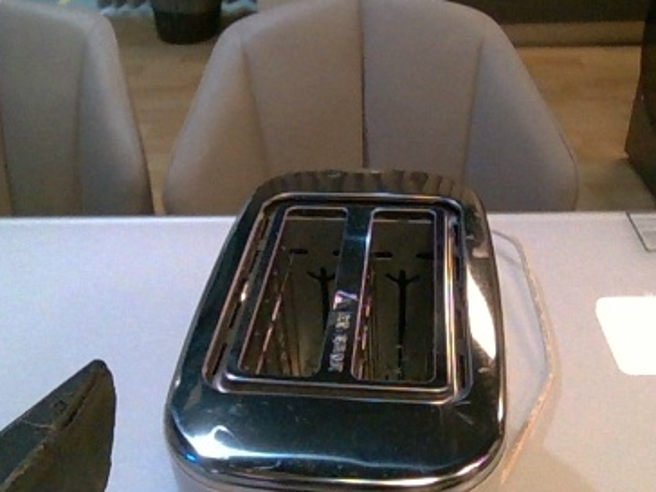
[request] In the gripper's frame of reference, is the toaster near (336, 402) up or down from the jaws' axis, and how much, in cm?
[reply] down 14.8 cm
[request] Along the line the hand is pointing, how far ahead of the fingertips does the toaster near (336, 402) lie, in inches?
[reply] about 6.0 in
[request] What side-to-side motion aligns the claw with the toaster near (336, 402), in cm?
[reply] left 1.4 cm
